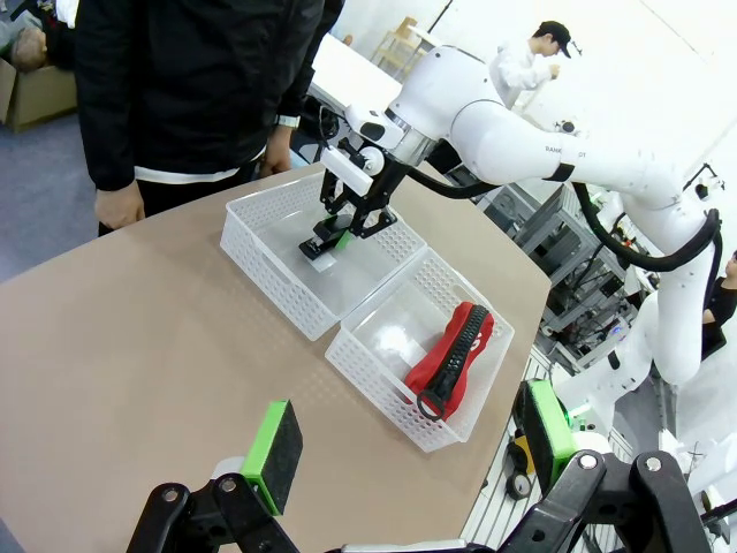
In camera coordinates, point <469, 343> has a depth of 54.9 centimetres.
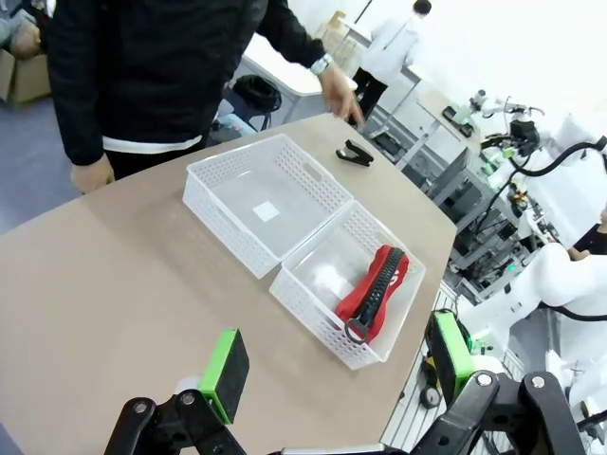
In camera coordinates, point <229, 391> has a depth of 11.5 centimetres.
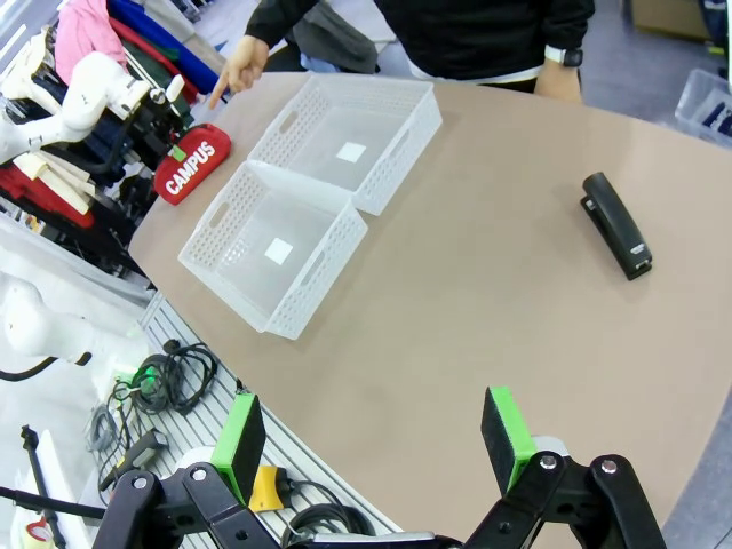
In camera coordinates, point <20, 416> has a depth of 125.6 centimetres.
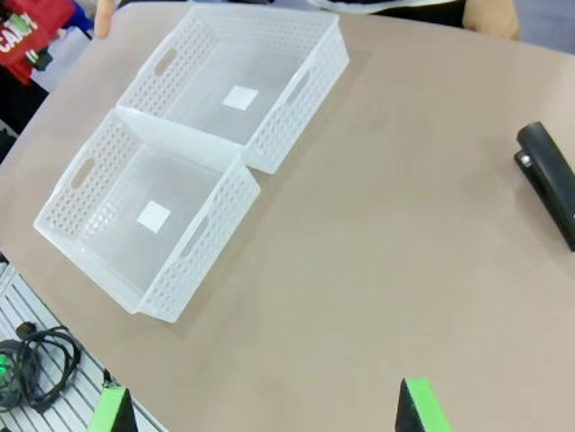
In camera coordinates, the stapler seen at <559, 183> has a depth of 39.8 centimetres.
